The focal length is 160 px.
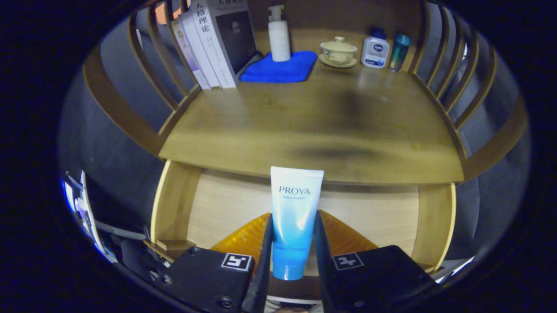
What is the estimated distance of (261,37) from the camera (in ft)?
0.920

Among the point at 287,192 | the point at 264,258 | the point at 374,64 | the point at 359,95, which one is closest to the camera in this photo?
the point at 264,258

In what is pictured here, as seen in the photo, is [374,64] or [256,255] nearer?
[256,255]

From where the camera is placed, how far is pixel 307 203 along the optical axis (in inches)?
4.73

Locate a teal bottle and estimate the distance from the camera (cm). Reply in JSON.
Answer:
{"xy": [399, 52], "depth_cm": 20.5}

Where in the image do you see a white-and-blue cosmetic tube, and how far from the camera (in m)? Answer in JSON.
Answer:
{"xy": [294, 208], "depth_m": 0.121}

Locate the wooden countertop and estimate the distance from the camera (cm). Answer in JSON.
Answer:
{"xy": [312, 124], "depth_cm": 21.1}

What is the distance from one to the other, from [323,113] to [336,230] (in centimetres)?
18.1

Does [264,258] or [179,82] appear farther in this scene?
[179,82]

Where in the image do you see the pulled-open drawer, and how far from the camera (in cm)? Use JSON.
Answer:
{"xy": [371, 218], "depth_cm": 23.3}

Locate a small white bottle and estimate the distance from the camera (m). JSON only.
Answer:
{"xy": [375, 47], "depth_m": 0.216}

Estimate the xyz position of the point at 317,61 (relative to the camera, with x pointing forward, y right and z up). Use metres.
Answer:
(0.307, 0.085, 0.261)

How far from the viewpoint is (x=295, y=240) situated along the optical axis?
11.9 cm

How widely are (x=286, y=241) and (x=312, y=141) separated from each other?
0.137 metres

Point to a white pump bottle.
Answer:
(278, 32)

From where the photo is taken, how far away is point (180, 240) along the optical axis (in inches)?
9.35

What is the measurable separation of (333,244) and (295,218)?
0.149 feet

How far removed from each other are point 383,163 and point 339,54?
25.9cm

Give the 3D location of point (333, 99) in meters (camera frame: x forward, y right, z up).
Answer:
(0.232, 0.087, 0.107)

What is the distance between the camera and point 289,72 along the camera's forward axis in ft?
0.869

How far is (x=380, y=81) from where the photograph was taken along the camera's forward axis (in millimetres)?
246

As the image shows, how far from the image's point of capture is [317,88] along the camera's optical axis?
251 mm

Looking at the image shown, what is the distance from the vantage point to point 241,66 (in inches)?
11.22
